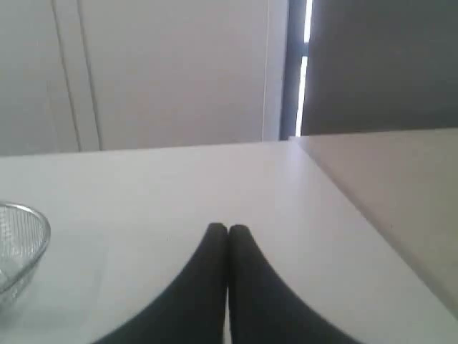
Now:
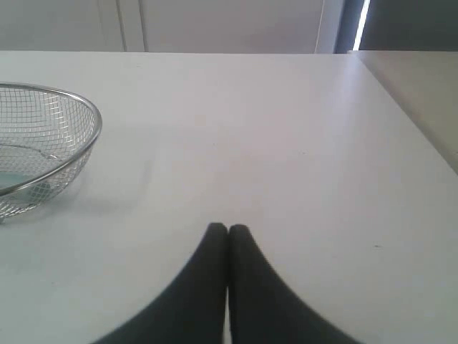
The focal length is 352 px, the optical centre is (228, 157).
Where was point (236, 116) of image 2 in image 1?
[189, 209]
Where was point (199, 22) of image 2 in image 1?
[152, 118]
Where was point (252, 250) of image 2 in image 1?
on the gripper
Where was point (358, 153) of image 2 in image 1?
[304, 237]
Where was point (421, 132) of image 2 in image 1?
[359, 212]
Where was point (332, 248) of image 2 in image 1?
hidden
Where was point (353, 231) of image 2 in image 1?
hidden
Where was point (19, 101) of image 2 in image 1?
out of view
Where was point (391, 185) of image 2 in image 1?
[337, 268]
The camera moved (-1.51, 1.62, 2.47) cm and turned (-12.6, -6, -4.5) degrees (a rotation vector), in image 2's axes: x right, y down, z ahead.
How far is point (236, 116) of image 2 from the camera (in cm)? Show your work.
In image 1: (189, 209)
Lens distortion: small
With the camera's turn undone = (189, 209) rotated by (12.6, 6, 4.5) degrees = (225, 129)
Shift in y = 129 − 116 = 13 px
Pixels from centre = 129 − 157 = -28 px
Depth = (focal length × move down − pixels from centre × move ahead) / shift = (352 × 1.62 − (-28) × 2.47) / 13 = (570.24 − (-69.16)) / 13 = 639.4 / 13 = 49.2 cm
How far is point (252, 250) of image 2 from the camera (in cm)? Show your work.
In image 1: it moves with the camera, so can't triangulate
Depth by eye ≈ 9.6 cm
